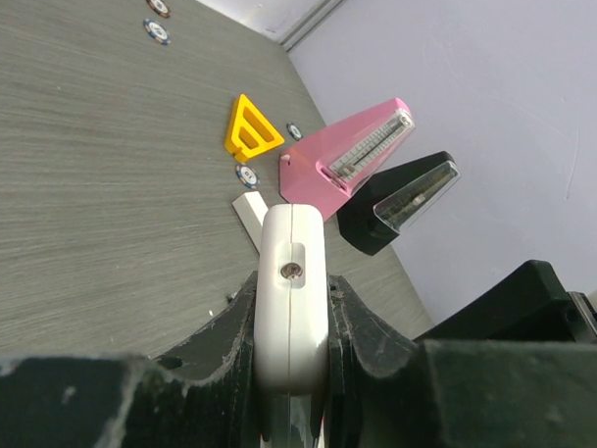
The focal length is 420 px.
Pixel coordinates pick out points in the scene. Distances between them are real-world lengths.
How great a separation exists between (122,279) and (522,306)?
0.295 metres

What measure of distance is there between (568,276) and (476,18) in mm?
497

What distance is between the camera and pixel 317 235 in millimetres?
112

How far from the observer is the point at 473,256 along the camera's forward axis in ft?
2.618

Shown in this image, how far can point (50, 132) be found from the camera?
1.206 ft

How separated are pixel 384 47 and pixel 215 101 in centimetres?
44.2

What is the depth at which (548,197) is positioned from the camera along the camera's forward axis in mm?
730

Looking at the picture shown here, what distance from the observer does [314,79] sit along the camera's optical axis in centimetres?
95.7

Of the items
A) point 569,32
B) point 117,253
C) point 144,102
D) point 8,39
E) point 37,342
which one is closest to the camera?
point 37,342

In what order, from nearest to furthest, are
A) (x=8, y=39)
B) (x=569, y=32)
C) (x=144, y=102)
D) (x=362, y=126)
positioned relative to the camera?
(x=8, y=39) → (x=144, y=102) → (x=362, y=126) → (x=569, y=32)

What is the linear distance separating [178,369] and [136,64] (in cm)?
52.0

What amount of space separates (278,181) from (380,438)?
0.578 metres

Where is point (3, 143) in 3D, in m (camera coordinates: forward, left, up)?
(0.329, 0.227, 0.062)

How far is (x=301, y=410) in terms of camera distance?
9.5cm

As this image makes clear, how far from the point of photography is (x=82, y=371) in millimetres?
34

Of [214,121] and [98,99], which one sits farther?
[214,121]

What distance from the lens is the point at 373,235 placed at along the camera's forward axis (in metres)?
0.697

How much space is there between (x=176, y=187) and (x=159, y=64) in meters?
0.196

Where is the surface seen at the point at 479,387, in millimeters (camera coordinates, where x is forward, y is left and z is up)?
(33, -14, -13)

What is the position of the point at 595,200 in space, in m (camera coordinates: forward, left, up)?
(0.694, -0.499, 0.040)

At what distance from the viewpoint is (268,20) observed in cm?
89.3

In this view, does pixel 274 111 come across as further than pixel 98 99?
Yes

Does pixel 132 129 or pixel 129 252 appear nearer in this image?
pixel 129 252
